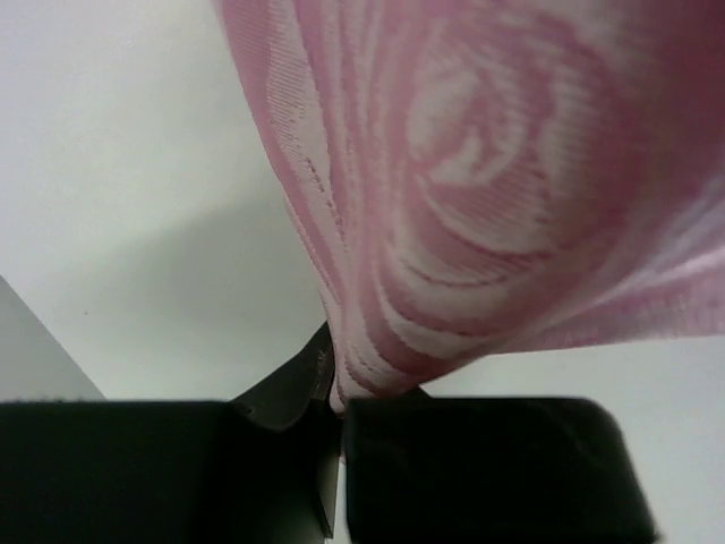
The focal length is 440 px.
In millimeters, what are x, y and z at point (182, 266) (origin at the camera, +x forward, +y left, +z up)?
(174, 72, 4)

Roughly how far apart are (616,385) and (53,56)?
0.207 m

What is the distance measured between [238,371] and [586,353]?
0.465 ft

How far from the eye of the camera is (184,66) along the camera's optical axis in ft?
0.417

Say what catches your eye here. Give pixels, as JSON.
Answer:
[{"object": "patterned fabric", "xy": [488, 194]}]

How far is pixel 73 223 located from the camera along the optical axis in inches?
7.19

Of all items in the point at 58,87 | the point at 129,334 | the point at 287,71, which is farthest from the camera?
the point at 129,334

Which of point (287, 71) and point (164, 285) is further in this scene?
point (164, 285)

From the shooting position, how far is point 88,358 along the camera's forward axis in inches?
9.40

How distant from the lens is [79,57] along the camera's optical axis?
138 mm

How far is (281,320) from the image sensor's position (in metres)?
0.171

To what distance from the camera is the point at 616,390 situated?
137 millimetres

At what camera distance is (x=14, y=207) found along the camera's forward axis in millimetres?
190

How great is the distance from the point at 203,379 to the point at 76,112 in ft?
0.406

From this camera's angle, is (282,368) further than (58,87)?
No

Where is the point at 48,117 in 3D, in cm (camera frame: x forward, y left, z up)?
(15.6, 11.3, 5.7)

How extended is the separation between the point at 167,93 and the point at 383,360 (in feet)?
0.350

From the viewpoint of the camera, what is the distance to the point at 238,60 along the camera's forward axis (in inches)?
4.55
